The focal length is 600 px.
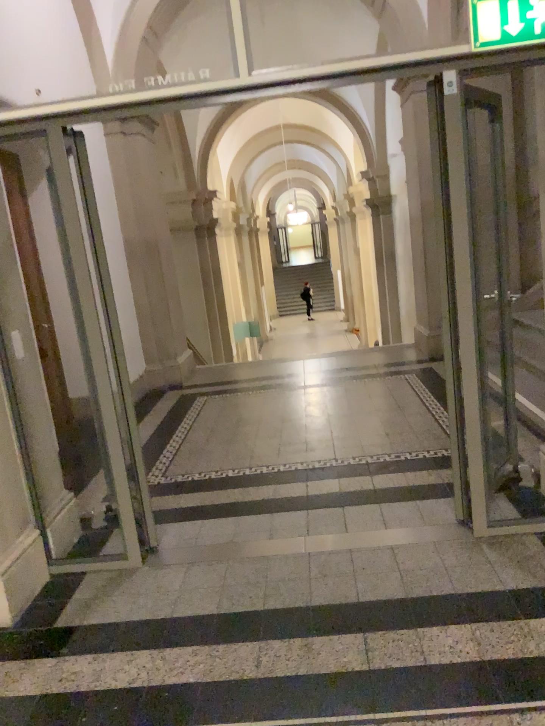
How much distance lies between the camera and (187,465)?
4.24 metres

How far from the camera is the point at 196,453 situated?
14.6ft

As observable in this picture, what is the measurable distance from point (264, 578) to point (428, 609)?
0.75 meters

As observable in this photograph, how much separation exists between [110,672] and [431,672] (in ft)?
3.83

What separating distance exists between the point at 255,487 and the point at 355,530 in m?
0.87

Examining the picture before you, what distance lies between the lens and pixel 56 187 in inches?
106

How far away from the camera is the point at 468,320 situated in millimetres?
2818

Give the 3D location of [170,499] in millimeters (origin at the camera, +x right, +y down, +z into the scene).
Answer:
(-617, 882, 3689)

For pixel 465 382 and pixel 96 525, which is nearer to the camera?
pixel 465 382

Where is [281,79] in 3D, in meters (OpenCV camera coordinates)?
(0.04, -1.15, 2.51)

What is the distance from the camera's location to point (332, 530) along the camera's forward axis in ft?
10.3

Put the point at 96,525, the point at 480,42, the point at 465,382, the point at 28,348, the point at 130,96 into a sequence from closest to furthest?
the point at 480,42 < the point at 130,96 < the point at 465,382 < the point at 28,348 < the point at 96,525

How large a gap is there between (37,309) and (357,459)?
223 cm

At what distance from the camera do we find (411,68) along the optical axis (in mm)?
2500

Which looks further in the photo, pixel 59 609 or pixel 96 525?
pixel 96 525

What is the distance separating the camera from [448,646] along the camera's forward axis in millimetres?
2168

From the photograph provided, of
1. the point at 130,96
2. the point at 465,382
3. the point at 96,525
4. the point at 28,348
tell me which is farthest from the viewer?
the point at 96,525

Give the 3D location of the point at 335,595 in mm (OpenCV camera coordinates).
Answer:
(270, 1021, 2559)

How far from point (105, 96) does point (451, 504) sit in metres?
2.59

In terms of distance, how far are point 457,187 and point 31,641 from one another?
2.63 metres

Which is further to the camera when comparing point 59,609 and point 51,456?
point 51,456

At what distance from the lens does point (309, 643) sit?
228 cm

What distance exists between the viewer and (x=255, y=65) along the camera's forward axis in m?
2.55
